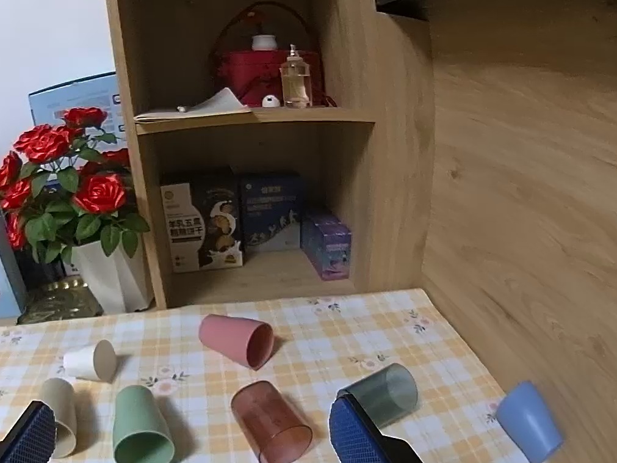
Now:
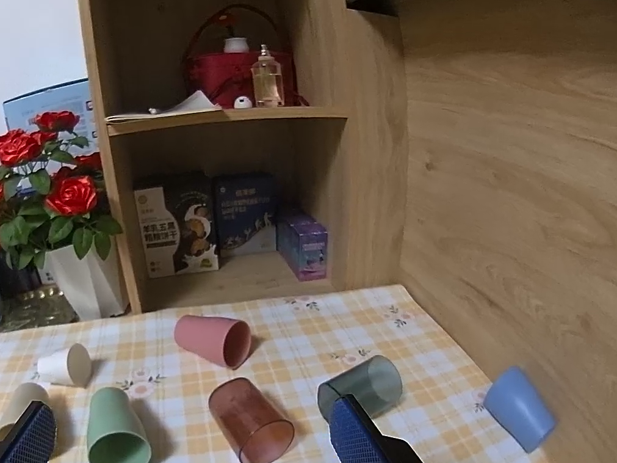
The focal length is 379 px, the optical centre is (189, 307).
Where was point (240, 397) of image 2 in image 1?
[261, 399]
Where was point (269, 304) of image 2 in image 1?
[292, 304]
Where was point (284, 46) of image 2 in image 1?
[313, 45]
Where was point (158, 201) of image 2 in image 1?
[184, 197]
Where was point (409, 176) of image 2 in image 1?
[435, 182]
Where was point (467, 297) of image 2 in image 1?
[486, 307]
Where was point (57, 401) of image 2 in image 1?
[82, 395]
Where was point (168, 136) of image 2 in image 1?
[195, 134]
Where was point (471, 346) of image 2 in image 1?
[487, 356]
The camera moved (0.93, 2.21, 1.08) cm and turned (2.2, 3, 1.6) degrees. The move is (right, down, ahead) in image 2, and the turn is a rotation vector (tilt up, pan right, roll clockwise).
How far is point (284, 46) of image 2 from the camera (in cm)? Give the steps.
Match in image 1: (313, 45)
Lens distortion: too large to triangulate
Estimated depth ≈ 72.3 cm
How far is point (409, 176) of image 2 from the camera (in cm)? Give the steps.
Match in image 1: (435, 182)
Lens distortion: too large to triangulate
Estimated depth ≈ 59.3 cm
